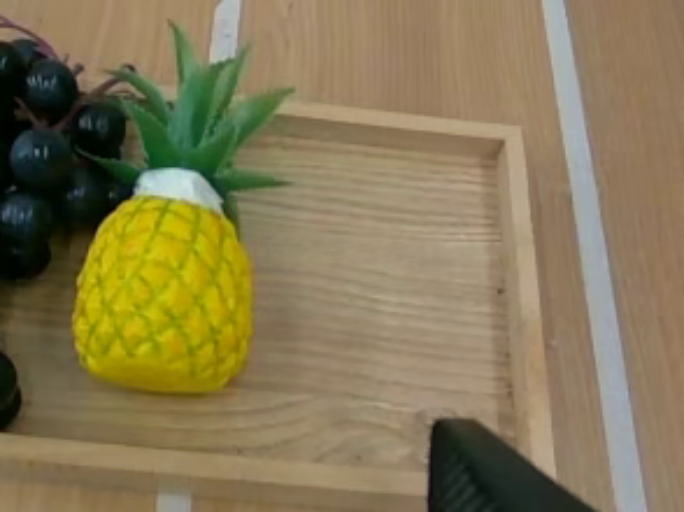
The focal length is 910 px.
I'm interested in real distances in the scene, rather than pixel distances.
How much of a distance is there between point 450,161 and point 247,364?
128 mm

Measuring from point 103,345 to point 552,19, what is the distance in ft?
0.95

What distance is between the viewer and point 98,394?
0.32 metres

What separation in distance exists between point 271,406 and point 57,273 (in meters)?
0.10

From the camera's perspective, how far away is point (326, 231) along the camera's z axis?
1.199 ft

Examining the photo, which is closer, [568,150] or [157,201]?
[157,201]

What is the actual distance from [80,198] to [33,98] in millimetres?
42

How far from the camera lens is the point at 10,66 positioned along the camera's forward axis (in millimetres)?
323

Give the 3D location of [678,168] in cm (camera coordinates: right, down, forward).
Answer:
(15.2, -4.0, 41.9)

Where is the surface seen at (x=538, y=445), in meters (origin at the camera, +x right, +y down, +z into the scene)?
(0.067, 0.065, 0.318)

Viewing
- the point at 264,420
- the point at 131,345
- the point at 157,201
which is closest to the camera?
the point at 131,345

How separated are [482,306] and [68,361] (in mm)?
159

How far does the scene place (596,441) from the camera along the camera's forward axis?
0.35 meters

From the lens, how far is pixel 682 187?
0.41 meters

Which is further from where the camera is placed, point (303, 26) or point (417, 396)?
point (303, 26)

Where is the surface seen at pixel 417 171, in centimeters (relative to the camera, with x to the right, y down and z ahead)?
(3.2, -3.6, 38.6)

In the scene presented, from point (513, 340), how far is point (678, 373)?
2.91 inches

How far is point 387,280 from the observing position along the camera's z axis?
0.36m

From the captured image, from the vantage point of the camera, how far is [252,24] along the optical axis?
0.42m

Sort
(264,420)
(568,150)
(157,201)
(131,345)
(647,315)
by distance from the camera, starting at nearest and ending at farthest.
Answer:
(131,345) → (157,201) → (264,420) → (647,315) → (568,150)

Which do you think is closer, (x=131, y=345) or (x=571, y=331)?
(x=131, y=345)

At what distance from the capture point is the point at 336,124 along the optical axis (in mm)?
377

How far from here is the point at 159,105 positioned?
0.33 meters
